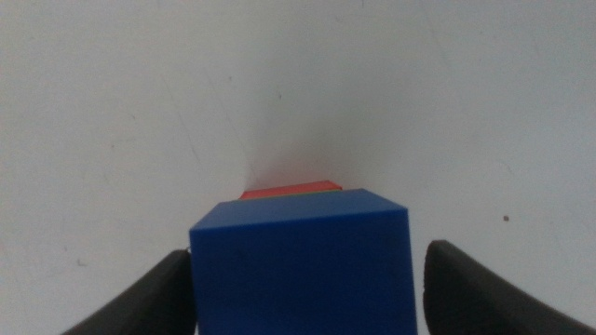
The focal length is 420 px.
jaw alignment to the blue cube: 0.4 cm left, then 1.3 cm up
